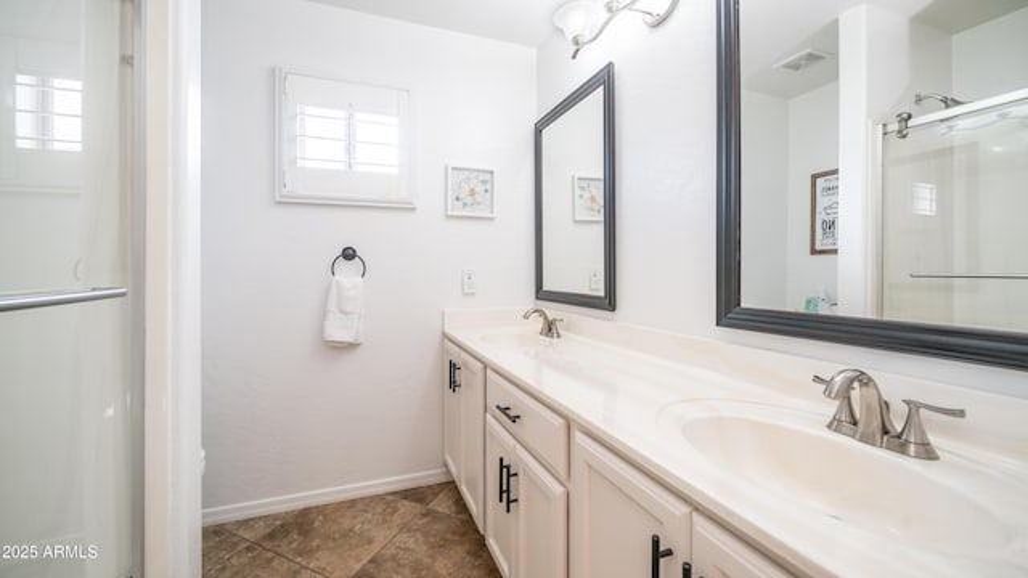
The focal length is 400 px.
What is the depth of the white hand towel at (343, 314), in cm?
184.5
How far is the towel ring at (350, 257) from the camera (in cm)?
189.3
